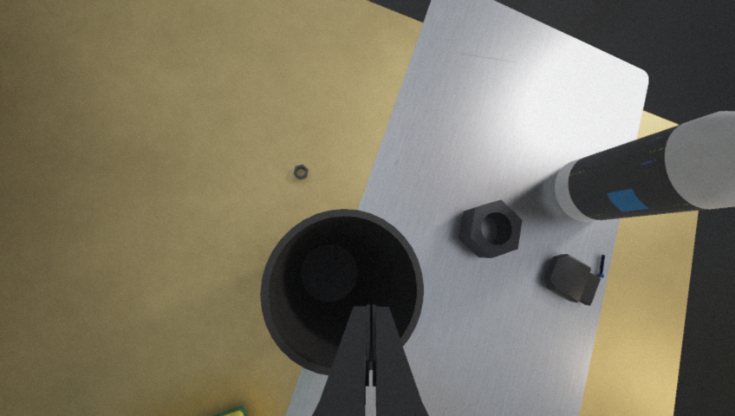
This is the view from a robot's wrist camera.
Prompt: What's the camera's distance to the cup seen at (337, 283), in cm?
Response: 24.2 centimeters

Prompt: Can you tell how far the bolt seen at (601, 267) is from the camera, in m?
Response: 0.280 meters

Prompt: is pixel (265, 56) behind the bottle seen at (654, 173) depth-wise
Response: yes

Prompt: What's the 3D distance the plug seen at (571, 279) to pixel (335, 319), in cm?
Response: 19.2 centimeters

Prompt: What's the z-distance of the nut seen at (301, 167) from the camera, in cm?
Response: 24.9 centimeters

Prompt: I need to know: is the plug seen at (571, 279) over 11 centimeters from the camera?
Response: yes

